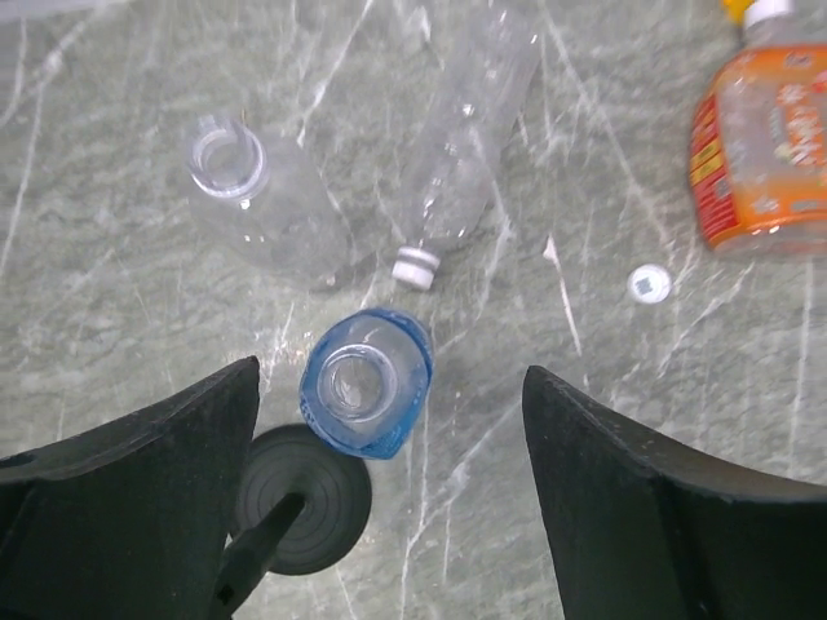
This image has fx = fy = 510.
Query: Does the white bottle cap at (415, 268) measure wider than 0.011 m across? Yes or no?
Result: yes
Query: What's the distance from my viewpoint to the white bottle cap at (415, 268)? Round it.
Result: 36 cm
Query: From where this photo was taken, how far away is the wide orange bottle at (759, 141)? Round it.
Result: 35 cm
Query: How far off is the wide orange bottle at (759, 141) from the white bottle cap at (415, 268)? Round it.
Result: 26 cm
